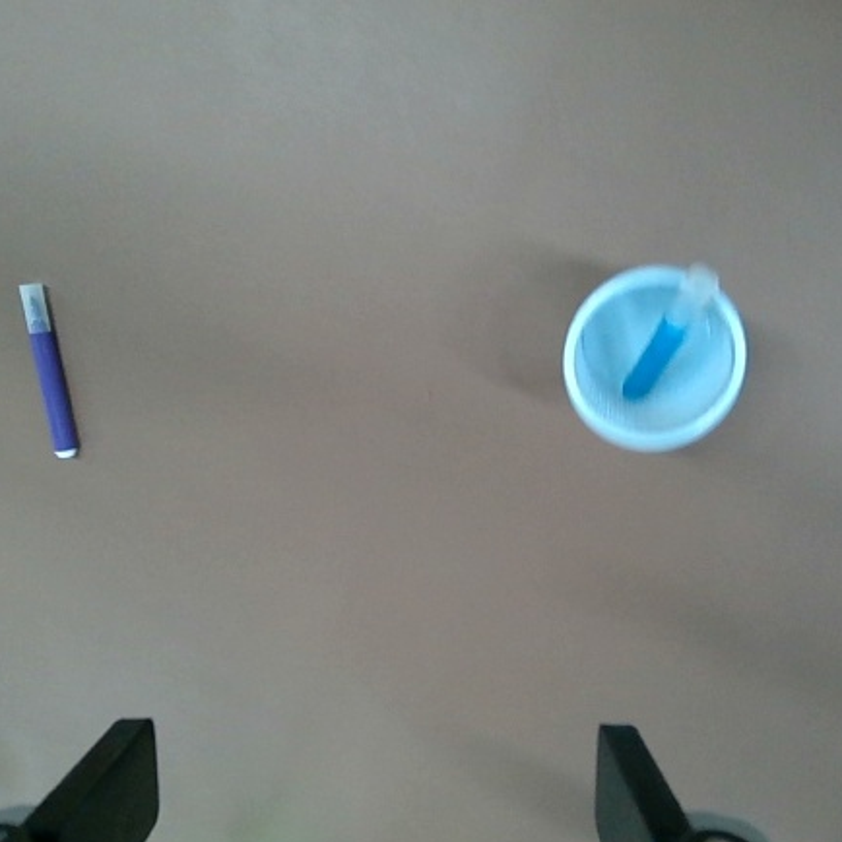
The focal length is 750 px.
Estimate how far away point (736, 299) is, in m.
0.454
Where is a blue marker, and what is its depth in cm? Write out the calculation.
Pixel: (43, 338)
Edges: (31, 283), (68, 456)
Span in the image = √((68 - 31)² + (456 - 283)²) = 177 px
True span ≈ 13.1 cm
Depth = focal length × true span / span in the image = 750 × 13.1 / 177 = 55.5 cm
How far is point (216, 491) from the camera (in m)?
0.573
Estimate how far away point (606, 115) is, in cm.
43.9
